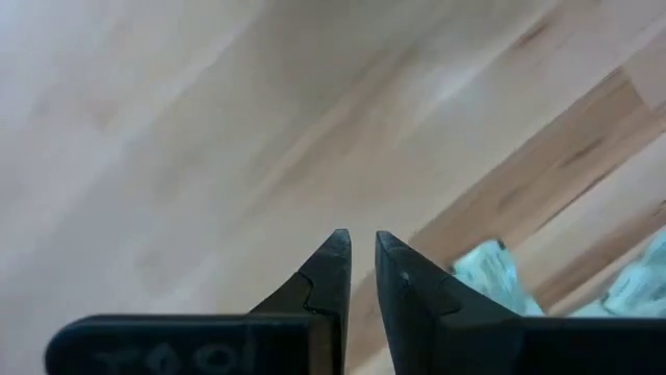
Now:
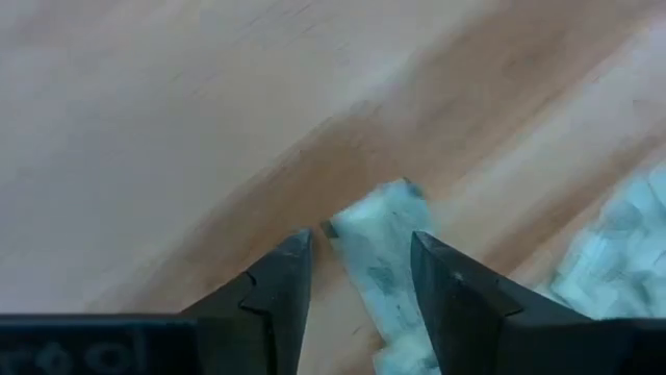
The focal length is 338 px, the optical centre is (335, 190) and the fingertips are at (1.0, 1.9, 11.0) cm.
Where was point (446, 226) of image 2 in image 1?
[522, 266]
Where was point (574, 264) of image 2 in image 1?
[624, 287]
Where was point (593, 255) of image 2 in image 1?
[639, 282]
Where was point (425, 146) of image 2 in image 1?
[507, 219]
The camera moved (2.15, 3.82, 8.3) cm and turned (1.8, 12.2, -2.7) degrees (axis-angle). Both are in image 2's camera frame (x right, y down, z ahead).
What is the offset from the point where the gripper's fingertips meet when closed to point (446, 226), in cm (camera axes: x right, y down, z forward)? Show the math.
In image 1: (522, 266)
Lens distortion: small
Without the rotation = (522, 266) rotated by (-1.8, -12.2, 2.7) degrees = (434, 277)
Disparity in y = 277 - 226 = 51 px
Pixels from centre = 277 - 190 = 87 px
Depth = (focal length * move down - pixels from centre * move ahead) / disparity = (338 * 3.82 - 87 * 8.3) / 51 = (1291.16 - 722.1) / 51 = 569.06 / 51 = 11.2 cm
Right of the camera = (x - centre x) * depth / focal length = (446 - 335) * 11.2 / 338 = 3.7 cm
Down from the camera = (y - centre y) * depth / focal length = (226 - 190) * 11.2 / 338 = 1.2 cm
Offset = (right, down, depth) - fingertips = (3.7, 1.2, 11.2) - (1.0, 1.9, 11.0) = (2.7, -0.7, 0.2) cm
Is that point where the fingertips would close? maybe
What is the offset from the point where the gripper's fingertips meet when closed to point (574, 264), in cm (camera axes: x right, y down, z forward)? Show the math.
In image 1: (624, 287)
Lens distortion: small
Without the rotation = (624, 287) rotated by (-1.8, -12.2, 2.7) degrees = (515, 295)
Disparity in x = 515 - 574 = -59 px
Pixels from centre = 515 - 335 = 180 px
Depth = (focal length * move right - pixels from centre * move ahead) / disparity = (338 * 2.15 - 180 * 8.3) / (-59) = (726.7 - 1494) / (-59) = -767.3 / (-59) = 13.0 cm
Right of the camera ≈ 9.4 cm
Down from the camera ≈ 2.8 cm
Offset = (right, down, depth) - fingertips = (9.4, 2.8, 13.0) - (1.0, 1.9, 11.0) = (8.4, 0.9, 2.0) cm
Is that point where the fingertips would close? no
